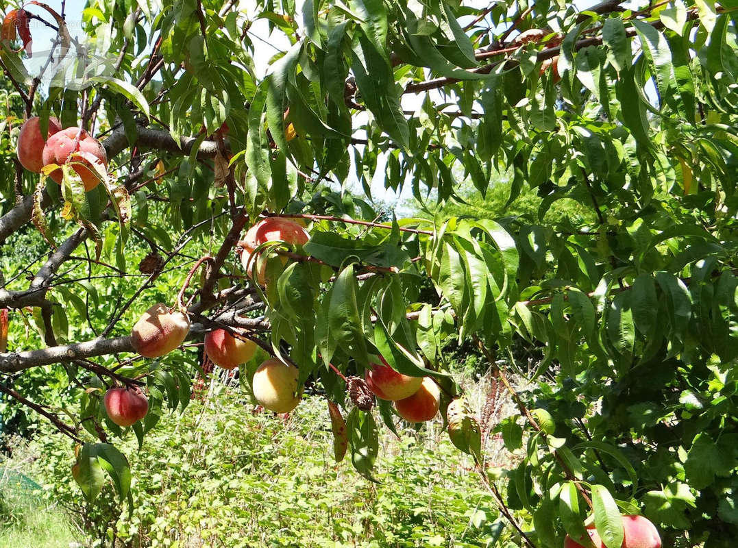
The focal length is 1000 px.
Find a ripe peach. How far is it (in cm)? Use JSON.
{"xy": [270, 235], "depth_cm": 111.1}
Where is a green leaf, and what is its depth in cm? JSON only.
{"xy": [379, 89], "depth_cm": 88.1}
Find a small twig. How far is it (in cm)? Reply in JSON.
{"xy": [188, 283], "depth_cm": 123.9}
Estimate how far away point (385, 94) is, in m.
0.885
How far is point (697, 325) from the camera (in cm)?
120.8
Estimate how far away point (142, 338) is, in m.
1.293
